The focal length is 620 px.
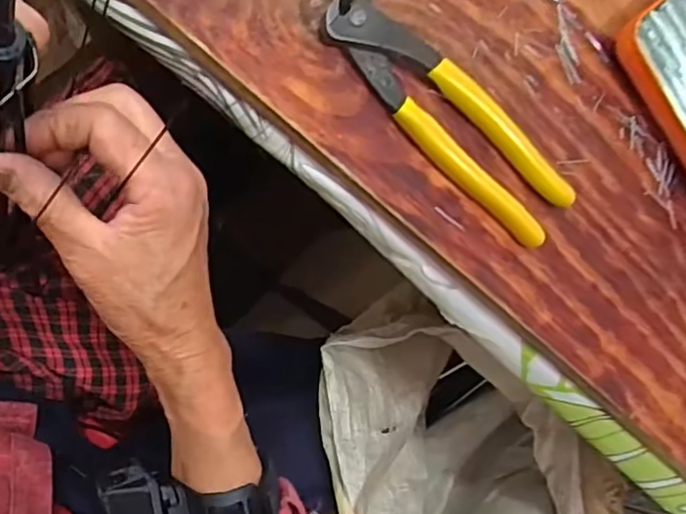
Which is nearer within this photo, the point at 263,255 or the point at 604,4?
the point at 604,4

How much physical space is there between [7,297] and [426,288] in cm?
29.3

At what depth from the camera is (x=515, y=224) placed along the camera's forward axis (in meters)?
0.368

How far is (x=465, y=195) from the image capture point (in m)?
0.367

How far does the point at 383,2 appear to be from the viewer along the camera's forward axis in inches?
14.02

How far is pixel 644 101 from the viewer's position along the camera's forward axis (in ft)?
1.343

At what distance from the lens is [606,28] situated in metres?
0.410

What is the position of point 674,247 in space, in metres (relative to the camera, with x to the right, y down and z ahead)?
(0.183, -0.001, 0.416)

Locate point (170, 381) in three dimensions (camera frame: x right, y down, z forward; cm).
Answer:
(-8.5, 6.1, 28.6)

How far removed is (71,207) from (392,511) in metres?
0.527

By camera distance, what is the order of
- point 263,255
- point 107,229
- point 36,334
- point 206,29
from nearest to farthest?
1. point 107,229
2. point 206,29
3. point 36,334
4. point 263,255

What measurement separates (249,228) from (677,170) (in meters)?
0.749

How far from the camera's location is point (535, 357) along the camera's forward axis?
1.308 feet

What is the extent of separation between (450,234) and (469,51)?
0.099m

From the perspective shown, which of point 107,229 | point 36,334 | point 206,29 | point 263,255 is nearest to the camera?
point 107,229

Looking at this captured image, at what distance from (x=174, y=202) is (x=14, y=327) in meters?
0.223

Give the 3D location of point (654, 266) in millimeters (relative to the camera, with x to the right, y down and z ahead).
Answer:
(170, 10, 410)

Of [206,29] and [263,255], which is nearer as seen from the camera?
[206,29]

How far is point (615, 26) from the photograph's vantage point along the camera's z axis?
41.1 centimetres

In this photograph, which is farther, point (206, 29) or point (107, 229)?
point (206, 29)

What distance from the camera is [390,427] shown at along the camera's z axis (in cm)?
58.9

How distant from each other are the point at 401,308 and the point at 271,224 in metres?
0.481

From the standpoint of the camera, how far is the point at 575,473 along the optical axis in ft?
2.025
